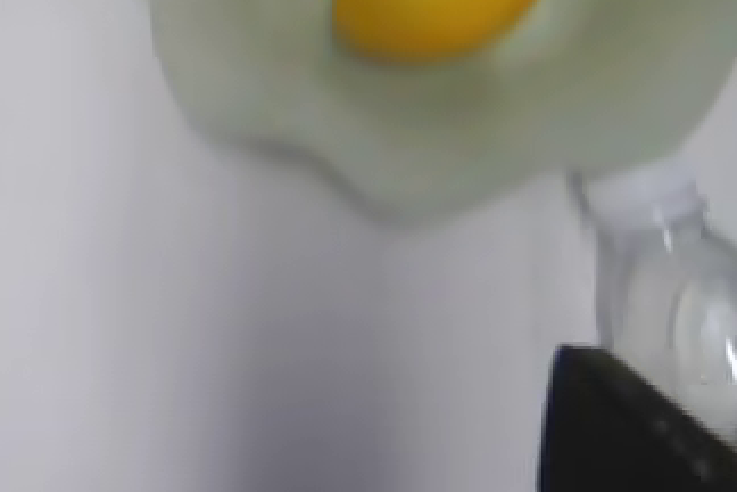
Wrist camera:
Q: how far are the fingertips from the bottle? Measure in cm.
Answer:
24.3 cm
